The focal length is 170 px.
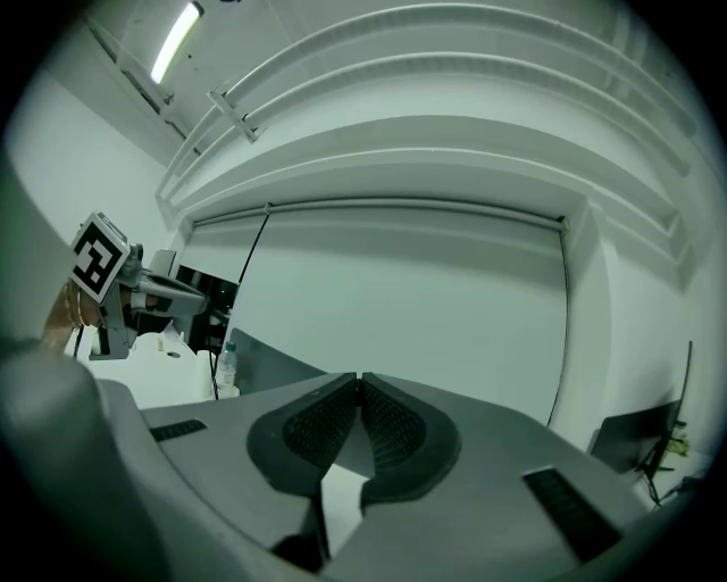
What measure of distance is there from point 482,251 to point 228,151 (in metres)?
2.295

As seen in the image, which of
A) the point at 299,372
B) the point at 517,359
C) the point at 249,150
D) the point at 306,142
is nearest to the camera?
the point at 299,372

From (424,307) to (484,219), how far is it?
0.488 m

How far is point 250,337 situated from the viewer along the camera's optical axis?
50.5cm

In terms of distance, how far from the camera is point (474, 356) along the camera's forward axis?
0.526 meters

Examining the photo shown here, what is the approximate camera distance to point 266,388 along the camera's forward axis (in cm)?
44.3

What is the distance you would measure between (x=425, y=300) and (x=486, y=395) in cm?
41.5

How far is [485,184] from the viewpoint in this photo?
55.3 centimetres

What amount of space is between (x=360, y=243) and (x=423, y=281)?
33.6 cm

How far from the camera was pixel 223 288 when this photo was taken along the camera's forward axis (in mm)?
1221

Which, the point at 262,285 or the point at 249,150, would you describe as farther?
the point at 249,150

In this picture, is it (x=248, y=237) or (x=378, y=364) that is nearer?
(x=378, y=364)

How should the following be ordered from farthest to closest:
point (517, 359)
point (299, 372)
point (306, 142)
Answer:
point (306, 142), point (517, 359), point (299, 372)

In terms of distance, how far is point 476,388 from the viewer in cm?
49.2

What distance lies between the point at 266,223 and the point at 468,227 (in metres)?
1.243

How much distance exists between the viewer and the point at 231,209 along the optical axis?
1.282 metres

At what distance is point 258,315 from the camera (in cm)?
87.3

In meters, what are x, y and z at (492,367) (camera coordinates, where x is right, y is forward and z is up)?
(0.457, 0.493, -0.273)

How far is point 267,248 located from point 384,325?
0.874m

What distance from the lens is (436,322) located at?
0.599 meters

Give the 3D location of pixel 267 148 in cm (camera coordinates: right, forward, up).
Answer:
(-64.0, 87.5, 95.4)

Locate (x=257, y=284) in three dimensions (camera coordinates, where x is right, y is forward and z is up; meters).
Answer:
(-0.634, 0.943, 0.033)

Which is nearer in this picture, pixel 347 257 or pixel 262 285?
pixel 347 257
